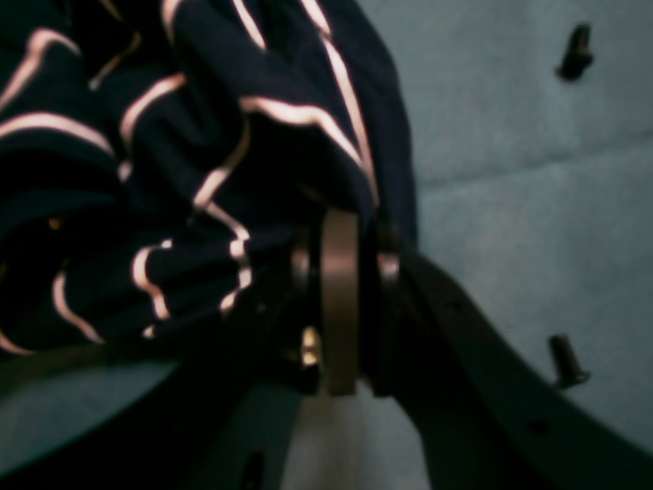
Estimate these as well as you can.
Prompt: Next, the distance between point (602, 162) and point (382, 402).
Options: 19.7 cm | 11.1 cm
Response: 11.1 cm

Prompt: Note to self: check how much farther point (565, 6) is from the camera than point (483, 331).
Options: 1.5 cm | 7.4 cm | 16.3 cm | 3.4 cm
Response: 7.4 cm

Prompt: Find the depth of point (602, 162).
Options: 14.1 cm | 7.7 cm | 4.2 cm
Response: 14.1 cm

